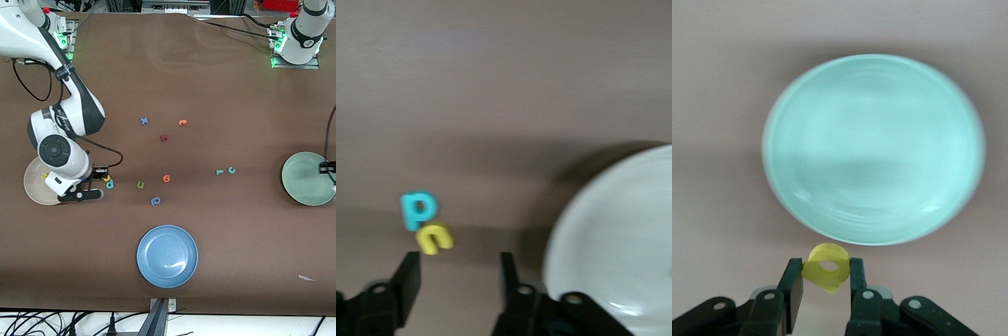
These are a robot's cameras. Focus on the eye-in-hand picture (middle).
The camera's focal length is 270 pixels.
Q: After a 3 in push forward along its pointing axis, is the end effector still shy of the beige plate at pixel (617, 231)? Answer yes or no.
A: No
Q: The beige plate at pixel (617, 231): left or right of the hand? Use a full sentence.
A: The beige plate at pixel (617, 231) is positioned to the gripper's right.
